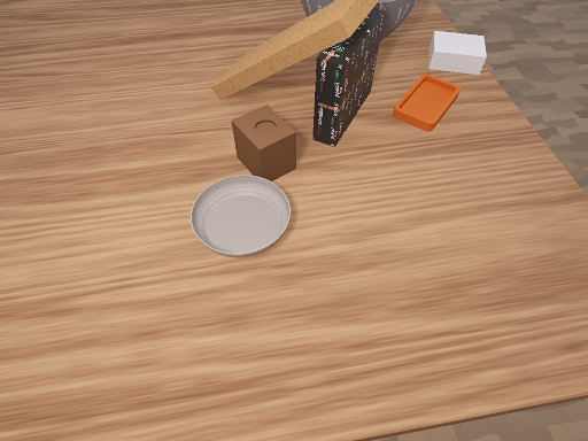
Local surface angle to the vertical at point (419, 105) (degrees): 90 degrees
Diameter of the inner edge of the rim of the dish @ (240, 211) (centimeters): 11 cm
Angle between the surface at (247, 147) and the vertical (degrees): 1 degree
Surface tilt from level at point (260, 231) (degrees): 0 degrees
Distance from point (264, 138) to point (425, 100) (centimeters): 28 cm
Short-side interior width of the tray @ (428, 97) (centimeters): 5 cm
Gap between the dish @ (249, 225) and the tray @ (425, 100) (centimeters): 23 cm
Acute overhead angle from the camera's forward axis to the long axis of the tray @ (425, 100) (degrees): 36 degrees
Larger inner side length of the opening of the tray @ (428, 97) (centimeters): 10 cm
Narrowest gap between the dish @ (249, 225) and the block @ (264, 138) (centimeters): 1 cm
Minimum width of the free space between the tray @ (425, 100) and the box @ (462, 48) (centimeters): 4 cm
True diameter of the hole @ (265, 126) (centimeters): 3 cm
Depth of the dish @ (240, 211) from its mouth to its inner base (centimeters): 2 cm
